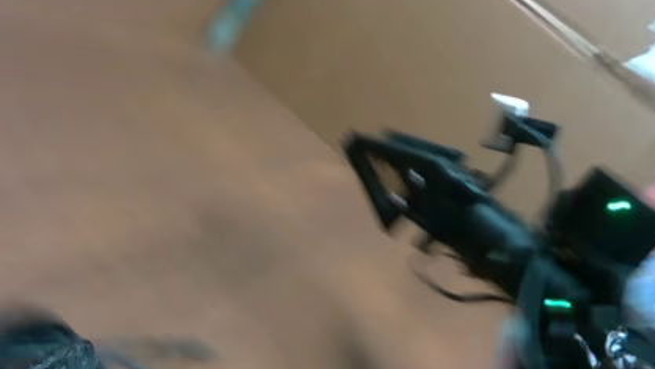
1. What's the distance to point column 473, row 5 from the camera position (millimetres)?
917 millimetres
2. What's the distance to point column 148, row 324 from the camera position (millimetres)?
373 millimetres
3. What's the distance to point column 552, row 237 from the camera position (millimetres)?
378 millimetres
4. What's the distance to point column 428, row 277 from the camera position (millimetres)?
805 millimetres
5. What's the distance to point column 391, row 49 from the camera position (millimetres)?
980 millimetres
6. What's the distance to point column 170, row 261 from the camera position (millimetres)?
443 millimetres
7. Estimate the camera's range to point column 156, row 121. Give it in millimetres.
631 millimetres
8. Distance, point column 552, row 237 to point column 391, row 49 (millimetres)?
674 millimetres
